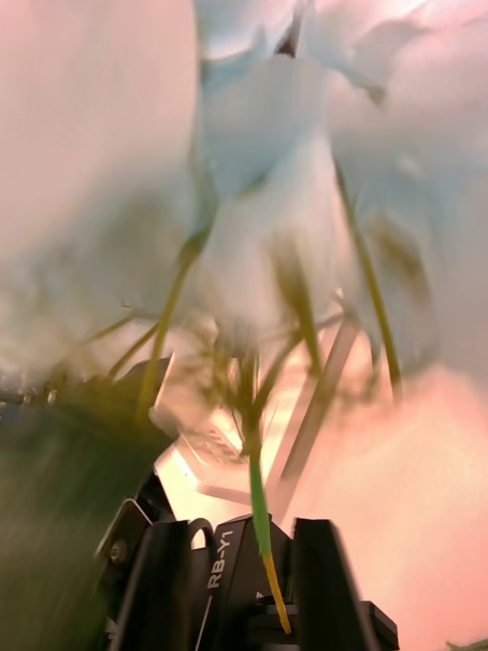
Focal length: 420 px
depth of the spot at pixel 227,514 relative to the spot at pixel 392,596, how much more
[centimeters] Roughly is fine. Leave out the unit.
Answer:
26
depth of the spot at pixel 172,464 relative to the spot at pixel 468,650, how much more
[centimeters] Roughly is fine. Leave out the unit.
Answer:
54
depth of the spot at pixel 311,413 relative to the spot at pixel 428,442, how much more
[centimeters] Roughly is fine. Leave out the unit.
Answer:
15
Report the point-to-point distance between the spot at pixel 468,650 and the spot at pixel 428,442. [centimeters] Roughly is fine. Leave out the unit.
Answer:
17
